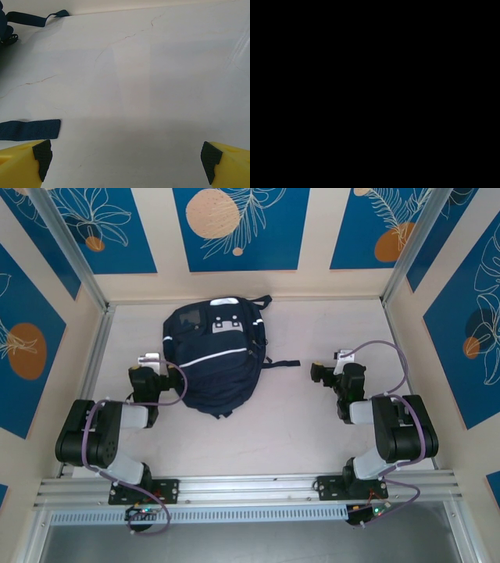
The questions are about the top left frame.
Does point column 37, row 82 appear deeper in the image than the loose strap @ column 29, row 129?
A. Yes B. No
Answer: A
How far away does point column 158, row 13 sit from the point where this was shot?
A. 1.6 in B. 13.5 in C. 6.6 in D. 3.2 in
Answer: B
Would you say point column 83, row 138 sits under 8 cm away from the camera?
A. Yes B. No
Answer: B
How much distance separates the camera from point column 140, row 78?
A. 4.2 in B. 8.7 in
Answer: B
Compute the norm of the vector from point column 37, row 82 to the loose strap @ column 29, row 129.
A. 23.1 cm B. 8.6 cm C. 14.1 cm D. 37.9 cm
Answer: B
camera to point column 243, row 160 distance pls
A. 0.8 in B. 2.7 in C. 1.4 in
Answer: B
